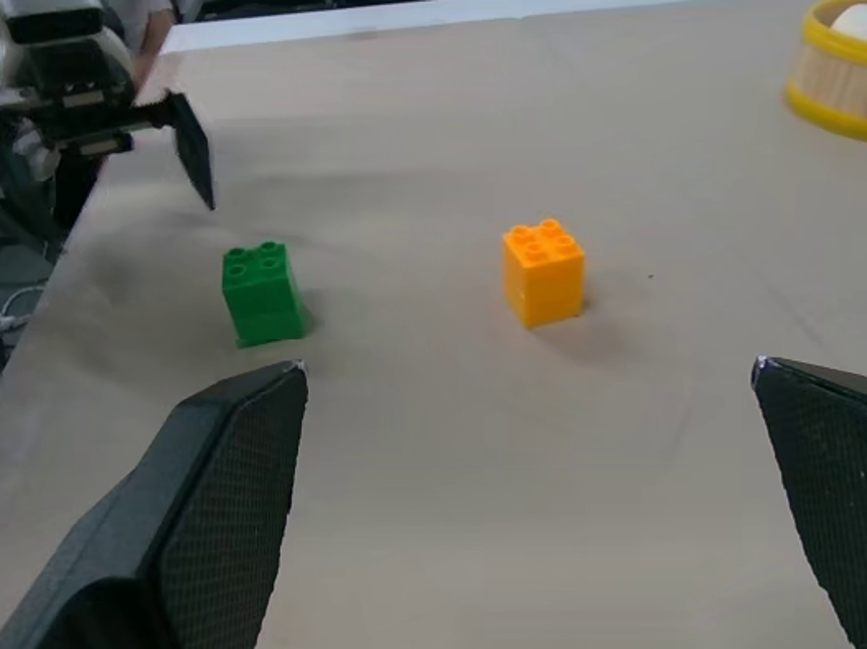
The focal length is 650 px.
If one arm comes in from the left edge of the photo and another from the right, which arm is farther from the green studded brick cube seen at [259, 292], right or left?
right
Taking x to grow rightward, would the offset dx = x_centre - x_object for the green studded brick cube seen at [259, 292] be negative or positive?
positive
